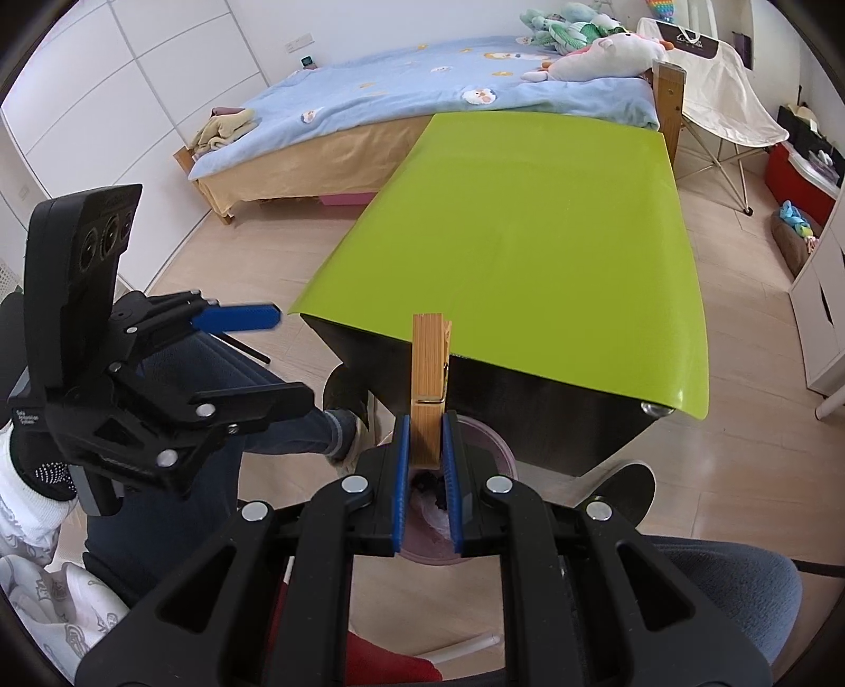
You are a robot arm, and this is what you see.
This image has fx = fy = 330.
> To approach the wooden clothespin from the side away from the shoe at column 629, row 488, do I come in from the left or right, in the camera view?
left
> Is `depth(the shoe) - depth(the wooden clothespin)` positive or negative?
positive
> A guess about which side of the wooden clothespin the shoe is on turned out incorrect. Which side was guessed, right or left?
left
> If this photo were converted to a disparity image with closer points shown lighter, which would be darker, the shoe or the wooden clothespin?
the shoe
